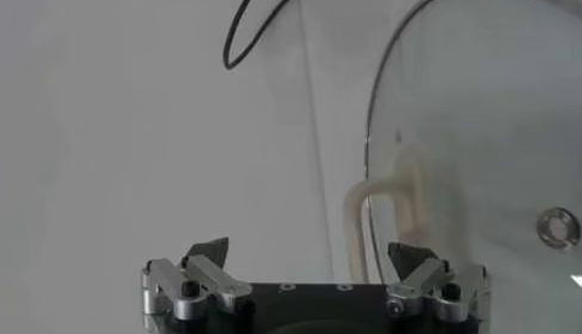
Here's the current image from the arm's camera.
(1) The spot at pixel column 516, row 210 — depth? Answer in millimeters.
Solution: 175 mm from the camera.
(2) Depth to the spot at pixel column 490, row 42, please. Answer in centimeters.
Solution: About 17.6 cm from the camera.
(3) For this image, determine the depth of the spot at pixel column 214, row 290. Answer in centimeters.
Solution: Looks like 15.7 cm.
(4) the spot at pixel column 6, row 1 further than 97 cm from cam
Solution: No.
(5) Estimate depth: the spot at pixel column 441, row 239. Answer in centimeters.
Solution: It's 23.8 cm away.
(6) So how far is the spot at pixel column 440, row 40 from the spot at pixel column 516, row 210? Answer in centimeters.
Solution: About 9.7 cm.
